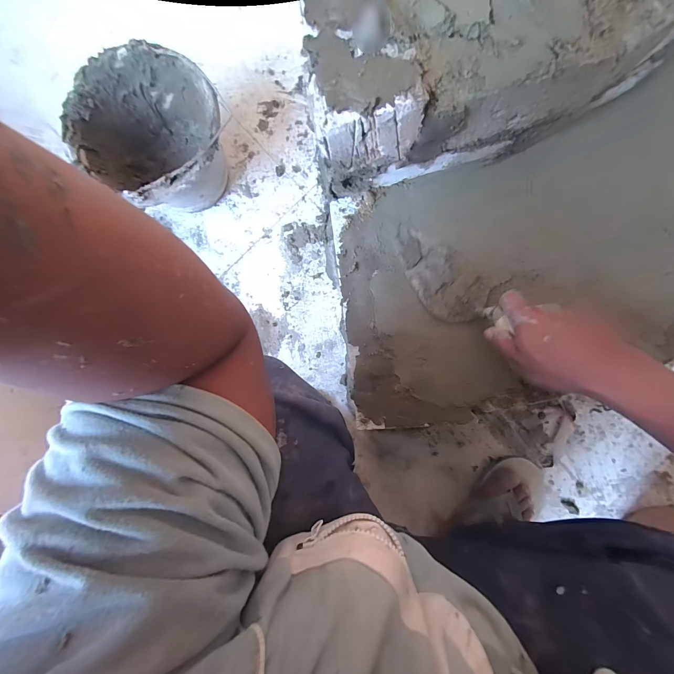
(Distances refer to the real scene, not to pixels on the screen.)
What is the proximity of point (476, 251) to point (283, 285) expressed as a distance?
14.14 inches

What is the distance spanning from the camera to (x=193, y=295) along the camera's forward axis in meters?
0.139

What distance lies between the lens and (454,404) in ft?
1.435

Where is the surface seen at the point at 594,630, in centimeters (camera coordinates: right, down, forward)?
(19.9, 22.6, 24.2)

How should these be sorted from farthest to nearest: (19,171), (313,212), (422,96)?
(313,212) → (422,96) → (19,171)

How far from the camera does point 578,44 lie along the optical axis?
0.984ft

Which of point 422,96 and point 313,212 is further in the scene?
point 313,212

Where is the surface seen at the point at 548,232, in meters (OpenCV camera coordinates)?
(0.284, -0.140, 0.423)

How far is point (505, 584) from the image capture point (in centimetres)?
30.6

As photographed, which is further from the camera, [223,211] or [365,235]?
[223,211]

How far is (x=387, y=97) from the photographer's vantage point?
1.014ft

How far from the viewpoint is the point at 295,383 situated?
11.15 inches

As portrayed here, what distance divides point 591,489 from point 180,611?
69.2 cm

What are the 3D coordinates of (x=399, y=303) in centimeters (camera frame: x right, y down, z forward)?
(8.9, -4.7, 44.4)

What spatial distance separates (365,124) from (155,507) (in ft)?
1.189

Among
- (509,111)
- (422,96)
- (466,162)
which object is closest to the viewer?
(422,96)

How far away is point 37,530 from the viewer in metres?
0.118

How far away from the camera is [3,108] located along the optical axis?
689 millimetres

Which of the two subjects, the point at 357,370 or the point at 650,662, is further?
the point at 357,370

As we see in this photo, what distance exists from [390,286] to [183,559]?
1.261ft

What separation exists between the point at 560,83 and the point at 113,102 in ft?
2.166

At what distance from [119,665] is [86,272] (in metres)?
0.133

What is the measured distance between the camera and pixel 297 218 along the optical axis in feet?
2.067
